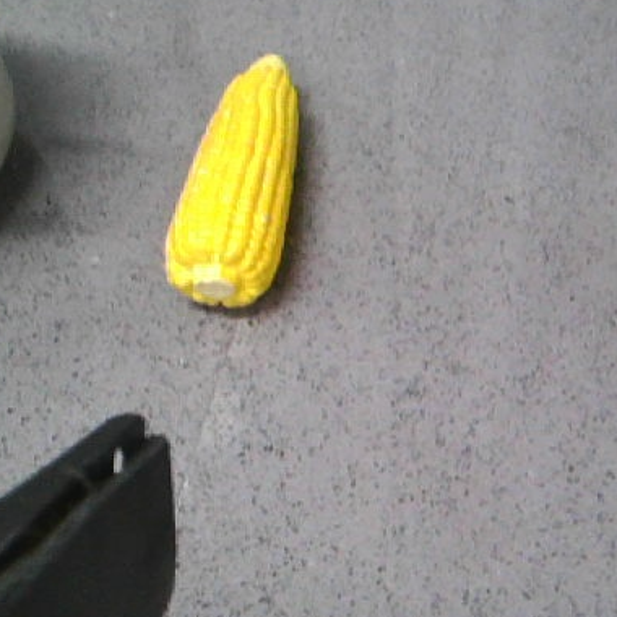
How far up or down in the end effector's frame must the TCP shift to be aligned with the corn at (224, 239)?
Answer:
49mm down.
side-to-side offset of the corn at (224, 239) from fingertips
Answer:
88mm to the left.
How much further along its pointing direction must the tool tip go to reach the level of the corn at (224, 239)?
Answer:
About 228mm.
